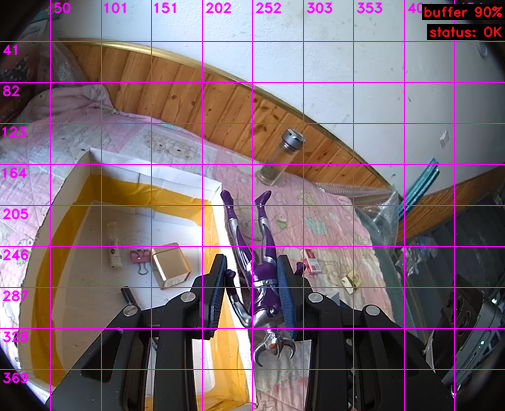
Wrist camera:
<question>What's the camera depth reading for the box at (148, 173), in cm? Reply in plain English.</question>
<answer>The camera sees the box at (148, 173) at a depth of 25.2 centimetres.</answer>
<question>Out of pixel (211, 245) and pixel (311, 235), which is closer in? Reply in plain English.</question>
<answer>From the camera's viewpoint, the closer of pixel (211, 245) and pixel (311, 235) is pixel (211, 245).</answer>
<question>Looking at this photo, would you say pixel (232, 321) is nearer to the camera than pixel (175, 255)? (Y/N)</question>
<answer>Y.</answer>
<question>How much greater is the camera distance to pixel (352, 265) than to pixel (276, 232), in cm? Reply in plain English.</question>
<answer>Along the optical axis, pixel (352, 265) is offset behind pixel (276, 232) by 7.8 centimetres.</answer>
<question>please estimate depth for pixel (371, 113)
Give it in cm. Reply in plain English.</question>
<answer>The range from the camera to pixel (371, 113) is 58.0 centimetres.</answer>
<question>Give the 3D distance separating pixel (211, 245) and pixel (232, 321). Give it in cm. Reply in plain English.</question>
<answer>The distance of pixel (211, 245) from pixel (232, 321) is about 12.8 centimetres.</answer>
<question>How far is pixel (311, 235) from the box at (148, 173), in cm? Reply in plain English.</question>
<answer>The box at (148, 173) lies at a distance from pixel (311, 235) of about 46.4 centimetres.</answer>
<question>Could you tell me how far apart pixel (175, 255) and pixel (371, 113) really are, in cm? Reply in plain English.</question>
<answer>In the real scene, pixel (175, 255) and pixel (371, 113) are separated by 79.3 centimetres, point to point.</answer>
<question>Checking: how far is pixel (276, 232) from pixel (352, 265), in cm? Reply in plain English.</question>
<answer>distance from pixel (276, 232) to pixel (352, 265) is roughly 30.8 centimetres</answer>
